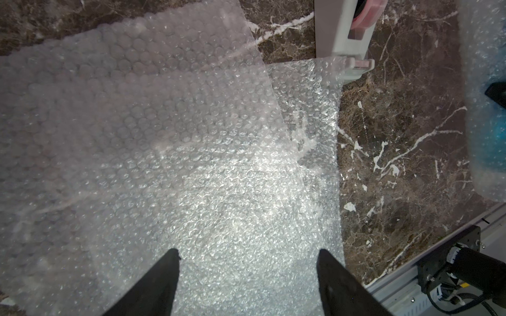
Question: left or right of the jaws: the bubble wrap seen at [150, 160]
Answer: I'm going with left.

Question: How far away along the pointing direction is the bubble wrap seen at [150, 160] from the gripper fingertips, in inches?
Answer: That'd be 3.8 in.

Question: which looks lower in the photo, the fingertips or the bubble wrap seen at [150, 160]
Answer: The fingertips are lower in the photo.

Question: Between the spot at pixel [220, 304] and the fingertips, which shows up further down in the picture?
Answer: In the picture, the spot at pixel [220, 304] appears further down.

